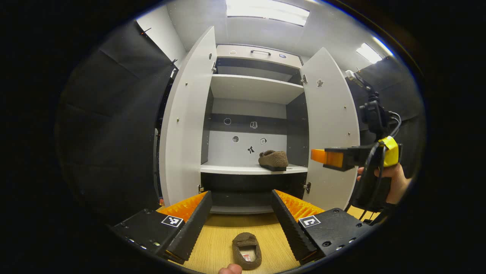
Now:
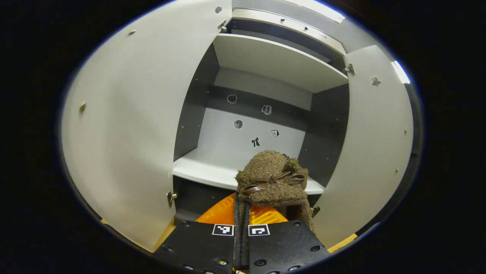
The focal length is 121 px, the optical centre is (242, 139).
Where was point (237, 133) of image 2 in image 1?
[236, 145]
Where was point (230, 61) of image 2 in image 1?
[221, 93]
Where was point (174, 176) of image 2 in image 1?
[201, 173]
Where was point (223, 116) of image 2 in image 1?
[223, 135]
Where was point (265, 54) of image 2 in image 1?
[244, 86]
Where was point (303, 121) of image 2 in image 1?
[283, 127]
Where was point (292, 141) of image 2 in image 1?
[278, 143]
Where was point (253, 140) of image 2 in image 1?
[249, 149]
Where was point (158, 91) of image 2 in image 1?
[195, 117]
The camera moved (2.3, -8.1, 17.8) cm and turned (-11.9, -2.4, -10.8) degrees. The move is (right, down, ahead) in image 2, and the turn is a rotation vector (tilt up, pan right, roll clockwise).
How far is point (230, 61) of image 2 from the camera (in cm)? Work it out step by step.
Match in image 1: (221, 93)
Lens distortion: too large to triangulate
Estimated depth ≈ 40.4 cm
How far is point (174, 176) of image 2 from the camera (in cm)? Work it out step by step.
Match in image 1: (201, 173)
Lens distortion: too large to triangulate
Estimated depth ≈ 26.4 cm
